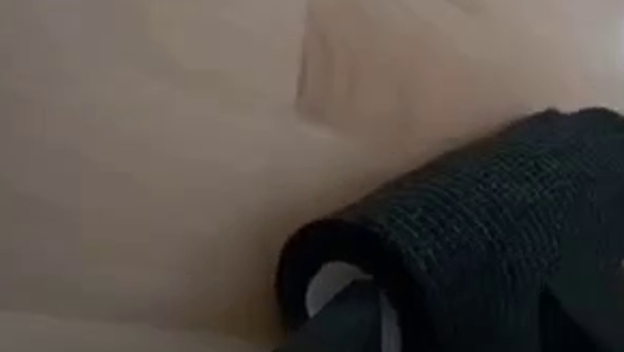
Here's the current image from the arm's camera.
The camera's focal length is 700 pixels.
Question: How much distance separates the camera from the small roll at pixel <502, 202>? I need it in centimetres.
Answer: The depth is 13.6 centimetres.

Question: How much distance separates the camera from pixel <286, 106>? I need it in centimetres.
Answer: The depth is 13.8 centimetres.

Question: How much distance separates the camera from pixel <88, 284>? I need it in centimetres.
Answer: The depth is 11.1 centimetres.

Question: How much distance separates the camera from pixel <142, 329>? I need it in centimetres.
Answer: The depth is 11.5 centimetres.

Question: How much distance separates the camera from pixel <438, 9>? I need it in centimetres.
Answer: The depth is 16.9 centimetres.

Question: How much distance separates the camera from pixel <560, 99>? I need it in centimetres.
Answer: The depth is 19.3 centimetres.

